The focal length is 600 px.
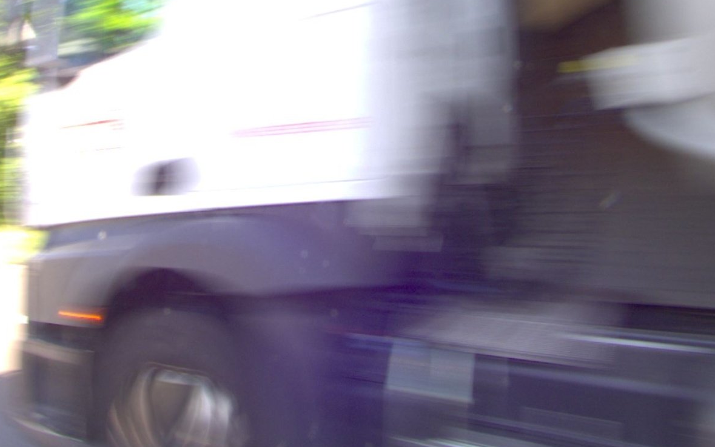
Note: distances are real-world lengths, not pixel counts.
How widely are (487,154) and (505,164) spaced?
7 cm

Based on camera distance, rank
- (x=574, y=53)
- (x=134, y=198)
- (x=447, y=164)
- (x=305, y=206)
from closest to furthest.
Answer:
(x=574, y=53)
(x=447, y=164)
(x=305, y=206)
(x=134, y=198)

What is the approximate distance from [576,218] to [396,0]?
0.89m

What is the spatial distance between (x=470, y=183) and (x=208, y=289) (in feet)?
3.46

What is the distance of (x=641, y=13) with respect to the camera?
3.53m

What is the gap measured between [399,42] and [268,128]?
1.91 ft

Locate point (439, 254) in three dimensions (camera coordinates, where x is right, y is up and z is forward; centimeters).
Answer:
(25, -9, 190)

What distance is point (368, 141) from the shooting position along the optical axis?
211cm

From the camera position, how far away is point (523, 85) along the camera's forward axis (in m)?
1.89

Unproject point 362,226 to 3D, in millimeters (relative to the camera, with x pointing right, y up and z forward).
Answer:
(16, -10, 2085)

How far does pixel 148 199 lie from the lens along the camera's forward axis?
8.60 ft

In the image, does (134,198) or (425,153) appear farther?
(134,198)

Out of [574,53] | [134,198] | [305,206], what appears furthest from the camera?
[134,198]

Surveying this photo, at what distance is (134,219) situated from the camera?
2.64m

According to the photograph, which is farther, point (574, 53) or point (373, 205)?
point (373, 205)

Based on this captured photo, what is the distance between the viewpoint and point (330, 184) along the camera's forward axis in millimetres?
2140

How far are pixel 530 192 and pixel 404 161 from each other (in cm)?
41

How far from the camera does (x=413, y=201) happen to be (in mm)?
2040

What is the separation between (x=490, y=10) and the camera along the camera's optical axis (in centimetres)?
192

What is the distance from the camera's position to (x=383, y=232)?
207 cm

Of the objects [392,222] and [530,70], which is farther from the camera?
[392,222]

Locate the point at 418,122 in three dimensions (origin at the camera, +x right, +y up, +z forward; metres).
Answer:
(0.20, 0.32, 2.01)

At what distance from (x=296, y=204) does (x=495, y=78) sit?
0.82m
